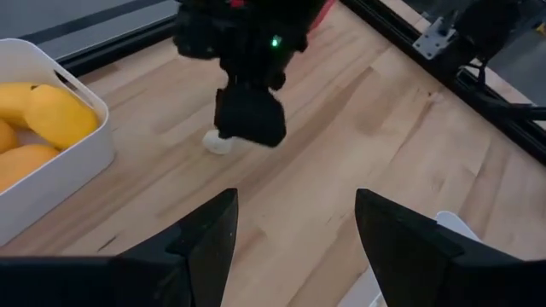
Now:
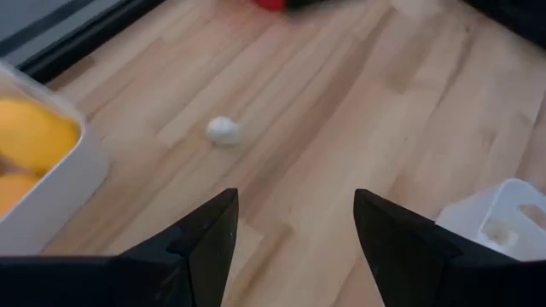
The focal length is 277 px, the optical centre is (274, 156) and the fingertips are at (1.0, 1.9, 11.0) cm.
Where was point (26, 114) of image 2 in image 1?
[61, 98]
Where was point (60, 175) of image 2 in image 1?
[75, 153]
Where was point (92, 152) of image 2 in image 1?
[104, 139]
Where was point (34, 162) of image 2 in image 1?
[56, 139]
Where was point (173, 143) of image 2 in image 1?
[173, 145]
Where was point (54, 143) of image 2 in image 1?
[77, 126]
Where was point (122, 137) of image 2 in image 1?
[130, 132]
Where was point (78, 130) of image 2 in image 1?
[100, 118]
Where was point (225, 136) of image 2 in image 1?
[218, 146]
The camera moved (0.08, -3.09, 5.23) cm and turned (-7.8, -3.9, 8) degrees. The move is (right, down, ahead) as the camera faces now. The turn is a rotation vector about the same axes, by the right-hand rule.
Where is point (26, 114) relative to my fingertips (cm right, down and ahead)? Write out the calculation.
In image 1: (61, 98)
Lens distortion: small
Without the rotation = (61, 98) rotated by (7.8, 3.9, -8) degrees = (75, 90)
Shift in x = 75 - 26 = 49 px
Pixels from centre = 75 - 274 = -199 px
Depth = (focal length × move right - pixels from centre × move ahead) / shift = (277 × 0.08 - (-199) × 5.23) / 49 = (22.16 - (-1040.77)) / 49 = 1062.93 / 49 = 21.7 cm
Right of the camera ≈ -19.8 cm
Down from the camera ≈ -3.3 cm
Offset = (right, down, depth) - fingertips = (-19.8, -3.3, 21.7) - (1.0, 1.9, 11.0) = (-20.8, -5.2, 10.7) cm
Would closing now pinch that exact spot? no
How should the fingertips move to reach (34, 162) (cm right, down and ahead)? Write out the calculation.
In image 1: (56, 139)
Lens distortion: small
Without the rotation = (56, 139) rotated by (7.8, 3.9, -8) degrees = (80, 131)
Shift in x = 80 - 34 = 46 px
Pixels from centre = 80 - 274 = -194 px
Depth = (focal length × move right - pixels from centre × move ahead) / shift = (277 × 0.08 - (-194) × 5.23) / 46 = (22.16 - (-1014.62)) / 46 = 1036.78 / 46 = 22.5 cm
Right of the camera ≈ -19.8 cm
Down from the camera ≈ 0.5 cm
Offset = (right, down, depth) - fingertips = (-19.8, 0.5, 22.5) - (1.0, 1.9, 11.0) = (-20.8, -1.4, 11.5) cm
Would closing now pinch that exact spot? no
